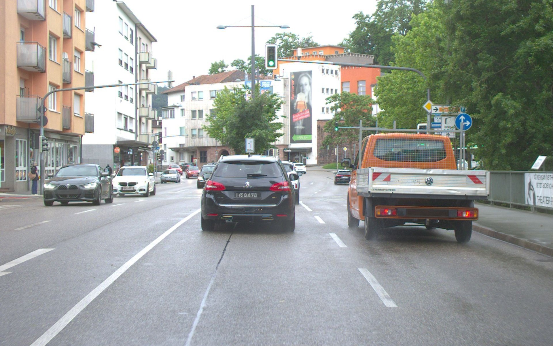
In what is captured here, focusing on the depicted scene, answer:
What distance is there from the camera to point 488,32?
3850 cm

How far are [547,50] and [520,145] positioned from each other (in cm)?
388

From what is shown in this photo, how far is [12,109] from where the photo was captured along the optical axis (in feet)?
167

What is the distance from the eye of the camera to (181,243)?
50.3ft

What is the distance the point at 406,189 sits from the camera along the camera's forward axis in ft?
51.6

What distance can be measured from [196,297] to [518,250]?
6824 mm

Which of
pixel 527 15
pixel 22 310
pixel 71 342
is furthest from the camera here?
pixel 527 15

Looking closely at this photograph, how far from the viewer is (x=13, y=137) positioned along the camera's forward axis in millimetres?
53235

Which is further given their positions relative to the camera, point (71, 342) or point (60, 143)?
point (60, 143)

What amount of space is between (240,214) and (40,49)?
126ft

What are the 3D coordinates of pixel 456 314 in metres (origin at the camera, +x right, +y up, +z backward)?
(1.72, -1.36, -9.29)

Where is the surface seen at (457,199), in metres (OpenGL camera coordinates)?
(3.22, -0.53, -17.37)

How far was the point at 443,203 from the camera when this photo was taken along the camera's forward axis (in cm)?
1793

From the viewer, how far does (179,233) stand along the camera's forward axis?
1709 cm

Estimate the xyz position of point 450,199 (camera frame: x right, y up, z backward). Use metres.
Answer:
(3.19, -0.55, -17.93)

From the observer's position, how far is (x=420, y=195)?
15.8 m

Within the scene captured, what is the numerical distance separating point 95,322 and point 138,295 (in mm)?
1504

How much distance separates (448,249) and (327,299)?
551 centimetres

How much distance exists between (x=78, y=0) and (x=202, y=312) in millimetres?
57357

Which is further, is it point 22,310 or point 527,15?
point 527,15

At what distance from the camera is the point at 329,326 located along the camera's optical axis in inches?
335

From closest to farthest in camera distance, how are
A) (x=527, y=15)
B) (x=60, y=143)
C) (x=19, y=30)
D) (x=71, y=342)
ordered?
1. (x=71, y=342)
2. (x=527, y=15)
3. (x=19, y=30)
4. (x=60, y=143)
